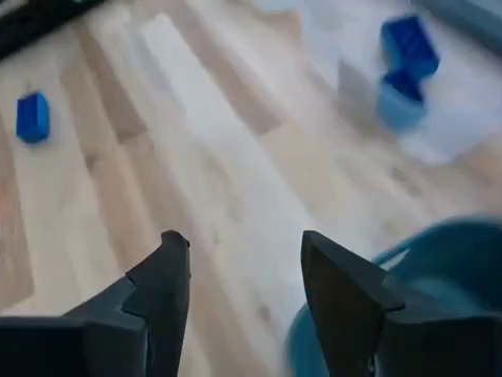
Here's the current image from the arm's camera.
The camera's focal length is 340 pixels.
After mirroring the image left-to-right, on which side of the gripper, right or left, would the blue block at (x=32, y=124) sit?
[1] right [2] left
1
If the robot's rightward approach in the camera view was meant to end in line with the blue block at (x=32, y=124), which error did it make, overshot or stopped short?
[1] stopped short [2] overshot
2
